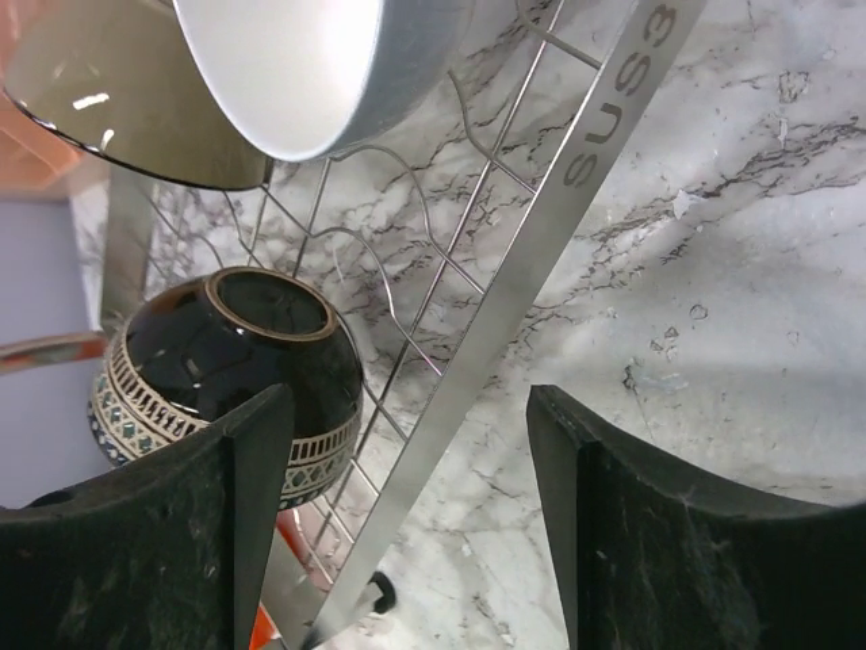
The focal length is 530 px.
gripper lateral delta to the rack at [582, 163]: 44mm to the right
remaining end effector advance to the rack: 34mm
jaw tip to the dark patterned bowl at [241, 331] distance: 78mm
